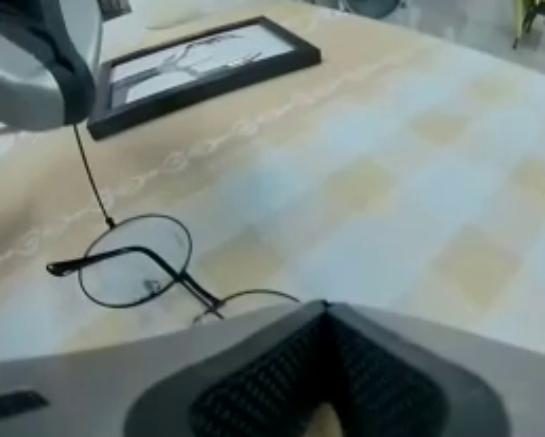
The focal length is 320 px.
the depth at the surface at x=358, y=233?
~142 mm
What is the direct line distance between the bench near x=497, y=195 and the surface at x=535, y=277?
~47 mm
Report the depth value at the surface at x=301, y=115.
~210 mm
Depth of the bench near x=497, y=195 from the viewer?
~135 mm
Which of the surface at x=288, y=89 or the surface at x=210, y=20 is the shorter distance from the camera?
the surface at x=288, y=89
